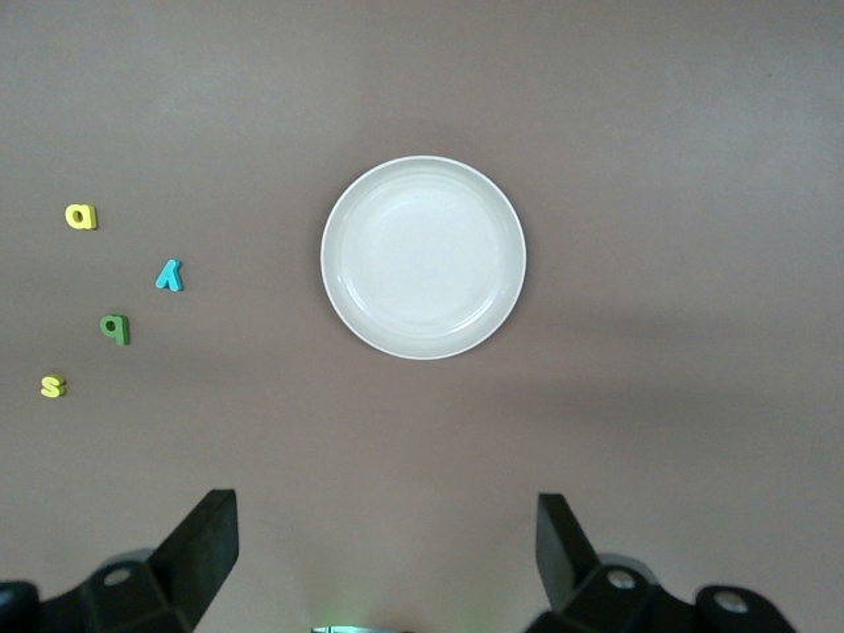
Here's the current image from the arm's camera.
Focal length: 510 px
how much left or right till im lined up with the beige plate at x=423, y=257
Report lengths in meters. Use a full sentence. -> The side offset from the fingertips to the beige plate at x=423, y=257 works out to 0.013 meters right.
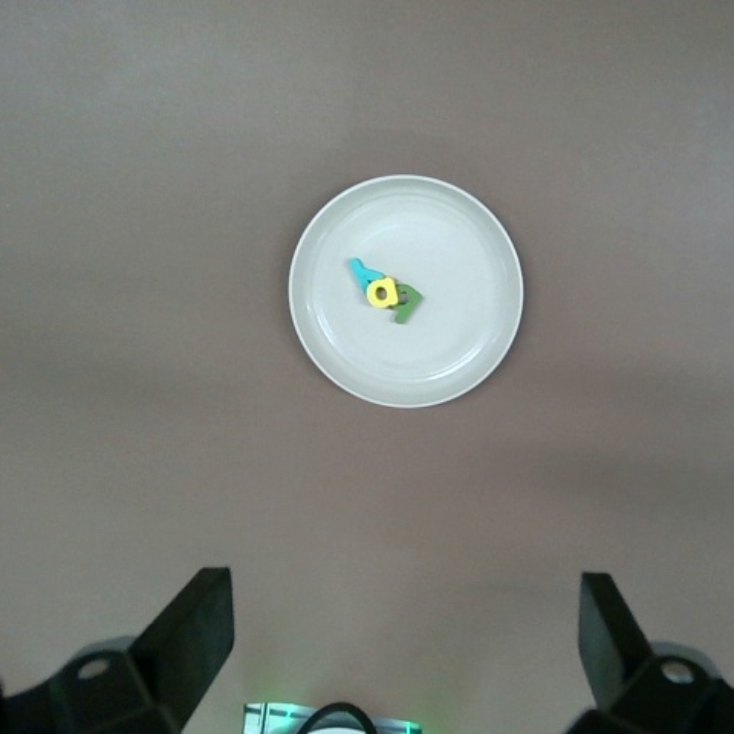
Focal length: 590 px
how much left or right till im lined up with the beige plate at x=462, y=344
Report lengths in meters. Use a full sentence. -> The side offset from the fingertips to the beige plate at x=462, y=344 works out to 0.025 meters right.
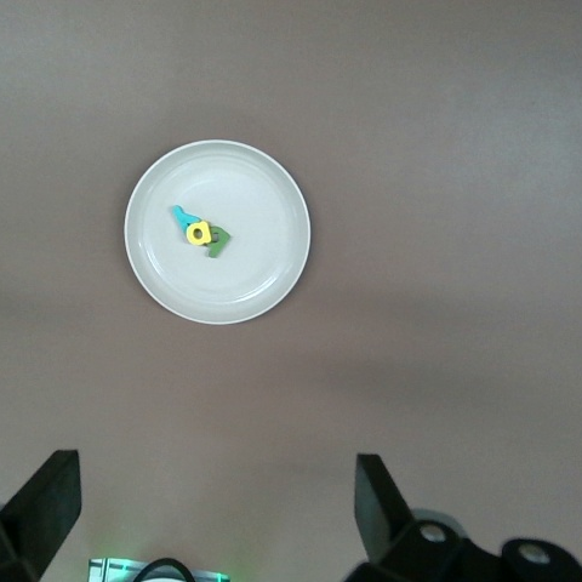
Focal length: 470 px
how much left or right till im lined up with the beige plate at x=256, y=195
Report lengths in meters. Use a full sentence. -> The side offset from the fingertips to the beige plate at x=256, y=195 works out to 0.018 meters right.
